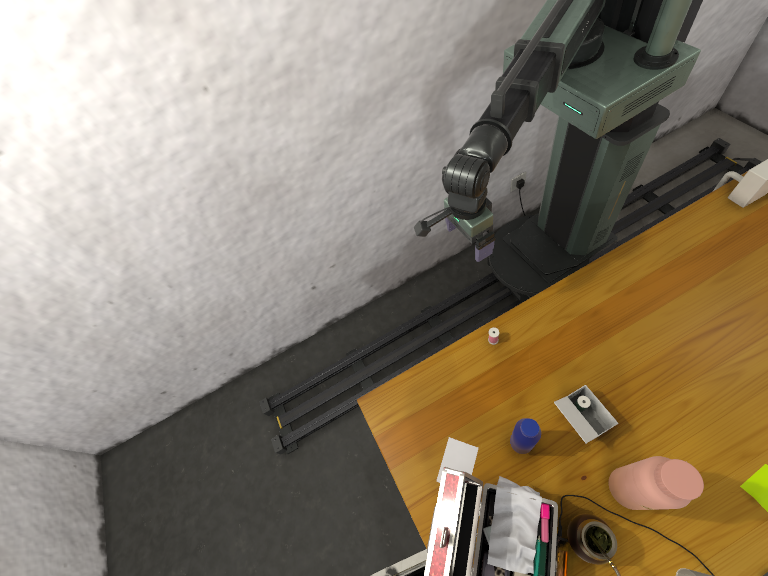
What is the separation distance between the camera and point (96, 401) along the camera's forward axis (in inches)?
66.01

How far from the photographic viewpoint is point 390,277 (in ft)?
6.621

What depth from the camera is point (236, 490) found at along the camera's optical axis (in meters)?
1.764

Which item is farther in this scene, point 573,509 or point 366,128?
point 366,128

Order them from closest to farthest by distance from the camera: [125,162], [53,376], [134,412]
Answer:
1. [125,162]
2. [53,376]
3. [134,412]

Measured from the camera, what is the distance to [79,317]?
1.321 m

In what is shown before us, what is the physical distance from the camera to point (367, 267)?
1863 millimetres

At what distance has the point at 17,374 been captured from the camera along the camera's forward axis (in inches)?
54.23

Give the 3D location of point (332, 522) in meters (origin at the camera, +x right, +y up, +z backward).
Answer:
(-0.216, -0.983, -1.616)

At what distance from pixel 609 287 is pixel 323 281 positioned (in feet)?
3.795

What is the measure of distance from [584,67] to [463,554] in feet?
3.642

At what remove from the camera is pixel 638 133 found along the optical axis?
116.5 cm

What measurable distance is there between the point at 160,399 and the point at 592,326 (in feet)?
6.250

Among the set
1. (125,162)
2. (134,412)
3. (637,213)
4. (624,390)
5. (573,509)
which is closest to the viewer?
(573,509)

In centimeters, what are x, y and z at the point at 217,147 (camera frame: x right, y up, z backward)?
(-48.0, 40.5, -111.2)

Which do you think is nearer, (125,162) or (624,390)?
(624,390)

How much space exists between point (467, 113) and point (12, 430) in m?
2.210

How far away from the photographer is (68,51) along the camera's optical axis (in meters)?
0.820

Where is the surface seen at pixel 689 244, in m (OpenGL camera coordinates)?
(0.854, 0.122, -1.077)

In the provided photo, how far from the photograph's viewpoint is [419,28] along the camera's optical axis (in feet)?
3.698

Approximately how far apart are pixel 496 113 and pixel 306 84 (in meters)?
0.637

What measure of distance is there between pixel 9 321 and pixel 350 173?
1193 mm

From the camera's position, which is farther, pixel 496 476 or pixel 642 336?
pixel 642 336
